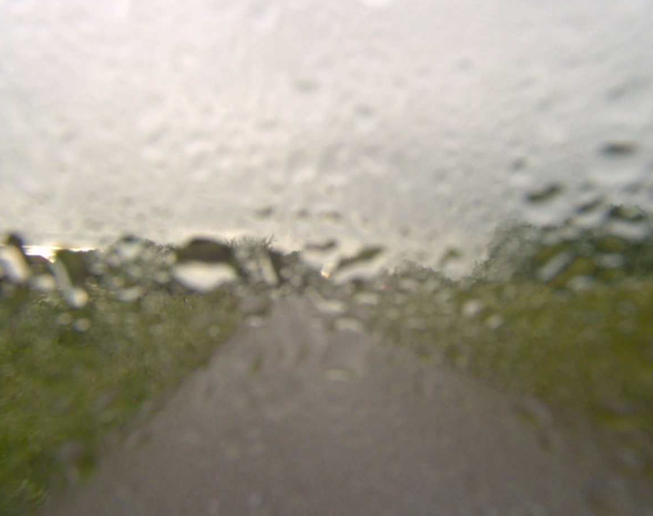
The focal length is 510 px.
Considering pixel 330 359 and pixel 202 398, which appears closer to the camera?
pixel 202 398

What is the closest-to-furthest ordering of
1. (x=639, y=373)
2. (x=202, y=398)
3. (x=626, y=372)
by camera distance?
(x=639, y=373) → (x=626, y=372) → (x=202, y=398)

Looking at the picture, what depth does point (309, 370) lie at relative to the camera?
401 inches

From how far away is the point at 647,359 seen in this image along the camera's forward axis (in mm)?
6550

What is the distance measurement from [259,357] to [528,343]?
6283 mm

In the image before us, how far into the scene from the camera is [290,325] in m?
20.8

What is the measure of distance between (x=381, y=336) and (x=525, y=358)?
874 centimetres

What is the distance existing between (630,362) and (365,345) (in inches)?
348

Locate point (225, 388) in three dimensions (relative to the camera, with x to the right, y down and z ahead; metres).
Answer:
(-1.79, 2.29, 8.74)

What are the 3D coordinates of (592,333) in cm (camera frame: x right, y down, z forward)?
(385, 111, 755)

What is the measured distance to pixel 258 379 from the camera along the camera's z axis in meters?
9.44

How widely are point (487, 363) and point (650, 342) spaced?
3349mm

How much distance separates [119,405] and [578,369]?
6.24 metres

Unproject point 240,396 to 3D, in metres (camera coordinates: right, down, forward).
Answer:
(-1.40, 2.23, 8.00)

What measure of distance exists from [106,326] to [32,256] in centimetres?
6739

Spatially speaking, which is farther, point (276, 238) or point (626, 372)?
point (276, 238)

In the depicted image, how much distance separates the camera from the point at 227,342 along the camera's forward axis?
15.2 metres

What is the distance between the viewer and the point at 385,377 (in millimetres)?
9338

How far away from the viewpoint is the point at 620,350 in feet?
22.8

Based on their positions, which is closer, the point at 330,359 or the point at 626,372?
the point at 626,372

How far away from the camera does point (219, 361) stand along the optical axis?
11.9 m

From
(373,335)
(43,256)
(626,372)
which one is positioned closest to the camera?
(626,372)

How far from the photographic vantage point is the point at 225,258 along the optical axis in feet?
199
